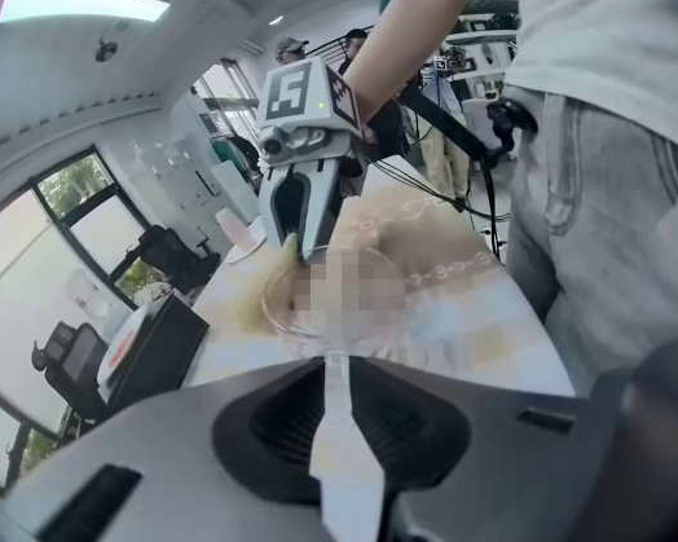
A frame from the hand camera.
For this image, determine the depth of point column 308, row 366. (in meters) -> It's roughly 0.098 m from the lens.
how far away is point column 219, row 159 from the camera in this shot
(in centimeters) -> The camera is 243.3 cm from point column 219, row 159.
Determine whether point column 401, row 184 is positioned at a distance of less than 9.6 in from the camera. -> no
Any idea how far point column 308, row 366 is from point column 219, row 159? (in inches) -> Roughly 135.0 in.
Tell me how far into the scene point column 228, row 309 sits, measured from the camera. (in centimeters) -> Roughly 34.1 cm.
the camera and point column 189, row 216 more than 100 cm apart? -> yes
